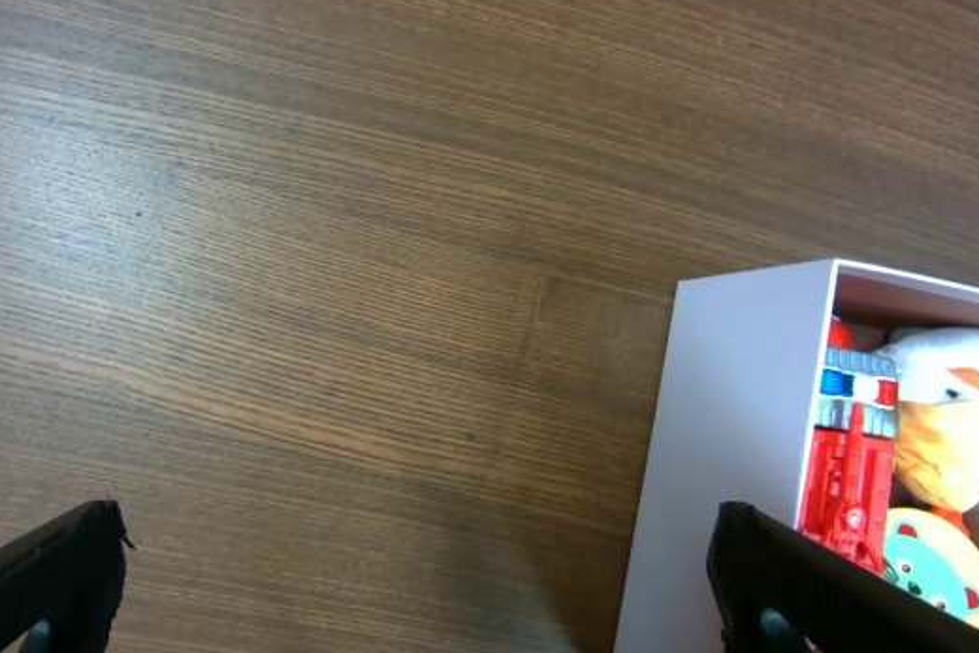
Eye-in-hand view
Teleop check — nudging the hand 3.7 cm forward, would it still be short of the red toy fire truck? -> yes
